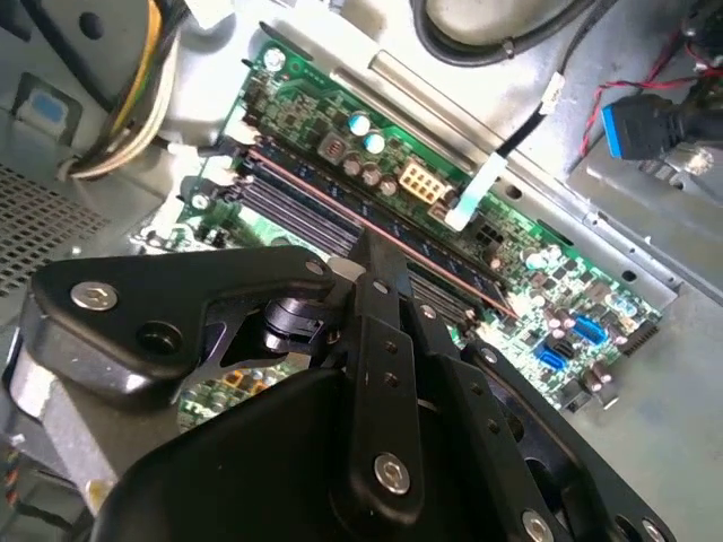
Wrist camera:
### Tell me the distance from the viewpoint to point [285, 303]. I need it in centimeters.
About 10.5 centimeters.

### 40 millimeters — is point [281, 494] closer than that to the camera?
no

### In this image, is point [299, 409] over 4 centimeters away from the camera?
yes

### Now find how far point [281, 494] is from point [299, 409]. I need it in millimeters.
It's about 17 millimeters.

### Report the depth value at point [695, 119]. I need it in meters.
Roughly 0.145 meters from the viewpoint.

